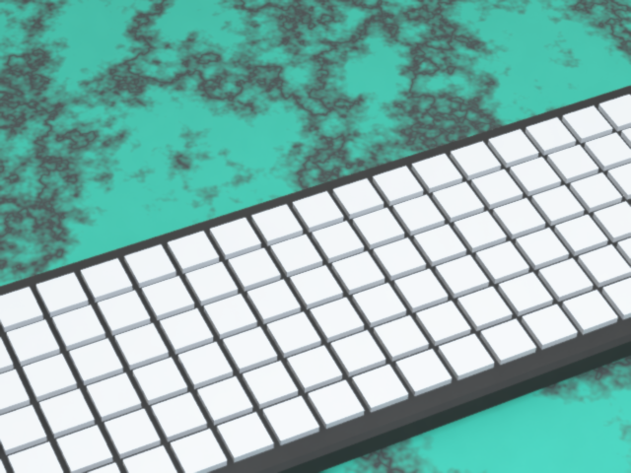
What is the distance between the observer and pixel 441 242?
2.446 feet

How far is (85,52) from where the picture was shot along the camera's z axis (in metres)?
0.845

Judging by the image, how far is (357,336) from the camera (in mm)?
710

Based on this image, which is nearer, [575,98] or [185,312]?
[185,312]

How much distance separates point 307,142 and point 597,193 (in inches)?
5.24

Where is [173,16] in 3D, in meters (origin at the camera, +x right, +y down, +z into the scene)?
(-0.069, -0.106, 0.865)

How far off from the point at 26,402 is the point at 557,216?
0.236m

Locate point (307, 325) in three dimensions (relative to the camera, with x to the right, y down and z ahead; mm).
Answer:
(-3, 35, 713)

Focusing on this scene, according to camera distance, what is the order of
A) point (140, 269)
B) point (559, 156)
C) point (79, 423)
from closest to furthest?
point (79, 423), point (140, 269), point (559, 156)

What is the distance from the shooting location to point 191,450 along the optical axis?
66.9 cm

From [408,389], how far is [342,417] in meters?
0.031

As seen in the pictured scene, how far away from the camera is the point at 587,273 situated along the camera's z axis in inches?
29.15

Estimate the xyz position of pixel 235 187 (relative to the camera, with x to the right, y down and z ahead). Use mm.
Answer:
(-35, -21, 788)

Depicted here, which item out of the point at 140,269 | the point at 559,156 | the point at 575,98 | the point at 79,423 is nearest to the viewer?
the point at 79,423

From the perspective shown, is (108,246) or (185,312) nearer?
(185,312)

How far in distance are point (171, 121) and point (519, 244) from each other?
0.570 feet

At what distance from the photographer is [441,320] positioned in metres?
0.717

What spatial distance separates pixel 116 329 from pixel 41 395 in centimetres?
4.2

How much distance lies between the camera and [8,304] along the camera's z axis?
71.5cm

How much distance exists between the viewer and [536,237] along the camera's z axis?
0.749 metres

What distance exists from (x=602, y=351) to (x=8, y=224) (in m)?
0.257

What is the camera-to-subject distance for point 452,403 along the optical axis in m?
0.693

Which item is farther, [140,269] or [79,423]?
[140,269]
